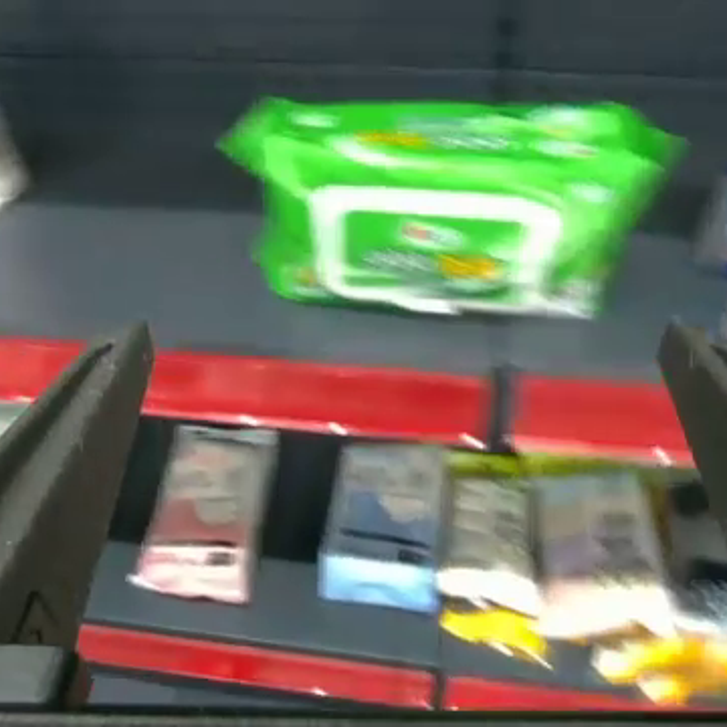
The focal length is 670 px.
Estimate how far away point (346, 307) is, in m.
0.383
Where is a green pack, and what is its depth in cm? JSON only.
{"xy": [445, 202], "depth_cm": 31.3}
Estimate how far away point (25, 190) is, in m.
0.490
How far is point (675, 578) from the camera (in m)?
0.587
